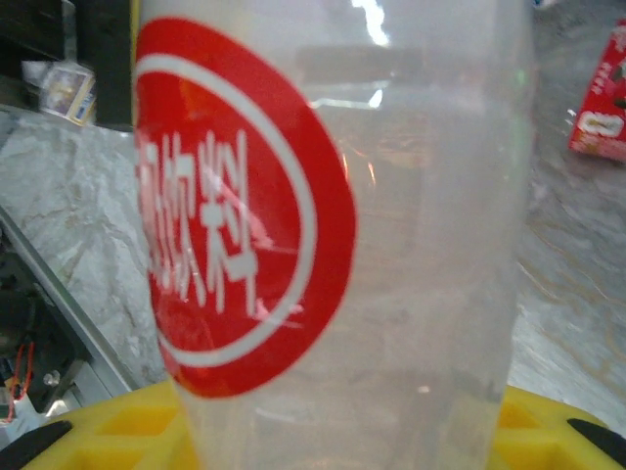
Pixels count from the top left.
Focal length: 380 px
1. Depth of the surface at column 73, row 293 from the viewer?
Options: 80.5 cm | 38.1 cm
38.1 cm
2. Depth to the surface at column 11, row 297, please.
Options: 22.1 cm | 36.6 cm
36.6 cm
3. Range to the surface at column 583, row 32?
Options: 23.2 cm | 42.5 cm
23.2 cm
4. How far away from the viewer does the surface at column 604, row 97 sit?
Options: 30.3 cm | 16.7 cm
16.7 cm
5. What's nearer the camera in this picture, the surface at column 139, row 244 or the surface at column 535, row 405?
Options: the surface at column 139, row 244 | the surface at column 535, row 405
the surface at column 535, row 405
